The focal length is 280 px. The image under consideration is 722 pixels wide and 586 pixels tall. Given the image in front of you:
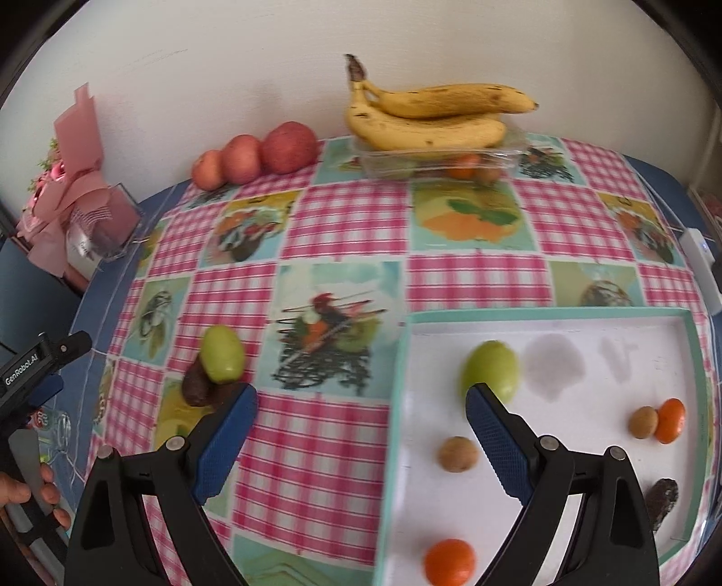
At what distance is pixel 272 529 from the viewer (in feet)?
0.493

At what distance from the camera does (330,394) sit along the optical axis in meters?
0.194

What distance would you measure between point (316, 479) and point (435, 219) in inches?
9.23

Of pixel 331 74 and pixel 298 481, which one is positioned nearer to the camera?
pixel 298 481

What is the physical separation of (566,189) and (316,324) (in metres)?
0.314

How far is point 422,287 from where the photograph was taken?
0.214m

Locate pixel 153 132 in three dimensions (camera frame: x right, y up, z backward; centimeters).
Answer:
(-40.0, 34.5, -33.8)

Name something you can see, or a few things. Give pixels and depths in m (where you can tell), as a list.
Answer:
- green fruit [222,354]: 0.194 m
- dark fruit [196,383]: 0.190 m
- tray [397,407]: 0.153 m
- pear-like fruit [490,370]: 0.141 m
- clear container [442,165]
- bananas [429,115]: 0.231 m

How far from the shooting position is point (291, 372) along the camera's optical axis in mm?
208

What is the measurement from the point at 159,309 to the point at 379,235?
0.277m

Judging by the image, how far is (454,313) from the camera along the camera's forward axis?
17.1 centimetres

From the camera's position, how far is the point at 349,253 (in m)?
0.239

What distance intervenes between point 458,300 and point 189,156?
534mm

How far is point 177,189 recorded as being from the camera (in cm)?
43.7

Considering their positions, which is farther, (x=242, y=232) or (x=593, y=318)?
(x=242, y=232)

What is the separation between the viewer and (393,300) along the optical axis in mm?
215

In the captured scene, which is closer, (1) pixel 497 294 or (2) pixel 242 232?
(1) pixel 497 294

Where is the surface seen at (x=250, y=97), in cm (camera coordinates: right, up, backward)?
(-16.8, 32.7, -30.7)
